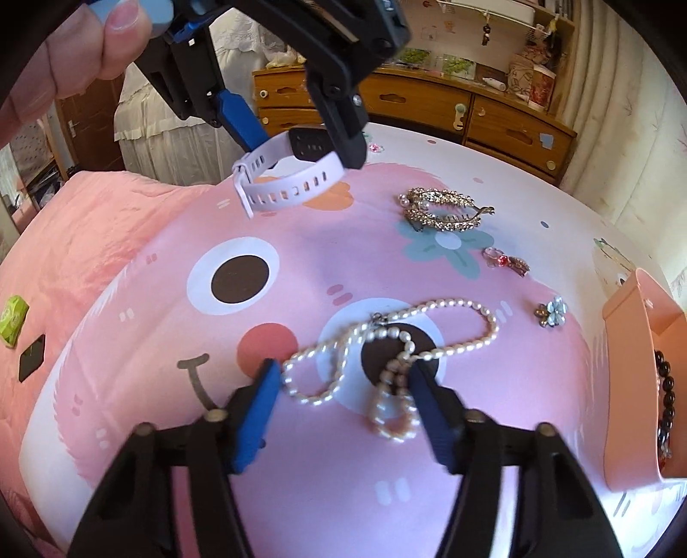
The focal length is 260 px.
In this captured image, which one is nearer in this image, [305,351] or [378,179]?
[305,351]

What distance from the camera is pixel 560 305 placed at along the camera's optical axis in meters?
0.13

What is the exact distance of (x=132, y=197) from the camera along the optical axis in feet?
1.64

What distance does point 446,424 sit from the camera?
69 millimetres

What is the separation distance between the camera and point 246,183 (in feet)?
0.35

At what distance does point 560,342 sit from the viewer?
0.431ft

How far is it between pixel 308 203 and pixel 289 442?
180mm

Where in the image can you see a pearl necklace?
[405,337]

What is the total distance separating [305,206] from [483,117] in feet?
2.40

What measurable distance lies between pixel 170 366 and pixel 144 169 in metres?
1.87

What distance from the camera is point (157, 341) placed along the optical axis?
0.13m

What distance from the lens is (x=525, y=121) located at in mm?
501

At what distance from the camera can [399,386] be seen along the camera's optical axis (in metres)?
0.12

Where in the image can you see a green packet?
(13, 317)

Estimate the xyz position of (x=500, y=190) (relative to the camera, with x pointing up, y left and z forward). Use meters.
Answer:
(0.118, -0.175, 0.241)

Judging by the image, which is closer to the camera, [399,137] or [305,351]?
[305,351]

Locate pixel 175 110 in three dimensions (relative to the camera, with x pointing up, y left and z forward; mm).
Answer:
(108, 98, 100)

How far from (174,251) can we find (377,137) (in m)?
0.29

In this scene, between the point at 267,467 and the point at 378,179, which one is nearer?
the point at 267,467
